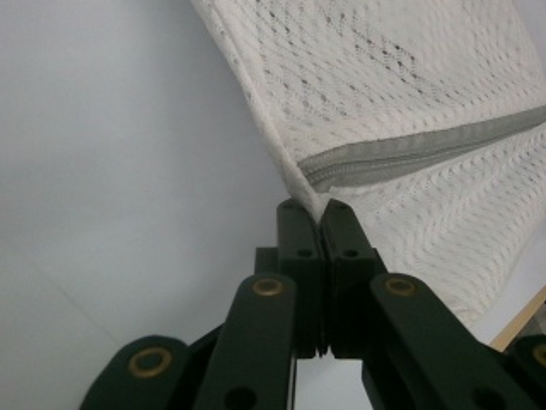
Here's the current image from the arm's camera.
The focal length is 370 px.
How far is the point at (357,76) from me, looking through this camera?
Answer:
The camera is 19.0 cm from the point at (357,76).
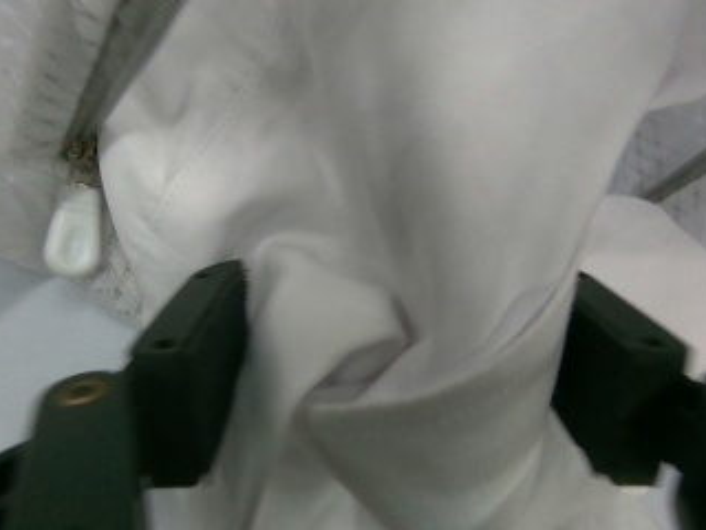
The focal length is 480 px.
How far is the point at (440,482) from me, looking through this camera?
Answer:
The camera is 7.8 cm from the point at (440,482).
